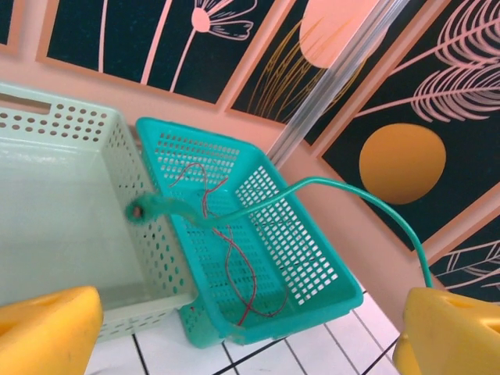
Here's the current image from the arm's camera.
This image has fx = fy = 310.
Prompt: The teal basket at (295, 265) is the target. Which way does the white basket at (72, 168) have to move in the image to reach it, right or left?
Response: right

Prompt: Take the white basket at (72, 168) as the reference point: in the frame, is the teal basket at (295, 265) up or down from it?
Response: down

